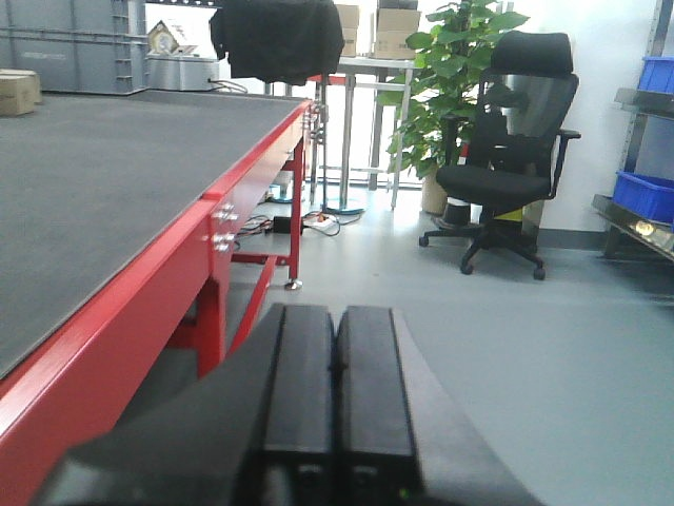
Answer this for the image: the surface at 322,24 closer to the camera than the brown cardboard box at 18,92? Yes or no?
No
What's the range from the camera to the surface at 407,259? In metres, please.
About 2.800 metres
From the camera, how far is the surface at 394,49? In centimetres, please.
About 338.5 centimetres
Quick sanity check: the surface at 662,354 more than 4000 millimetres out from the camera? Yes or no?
No
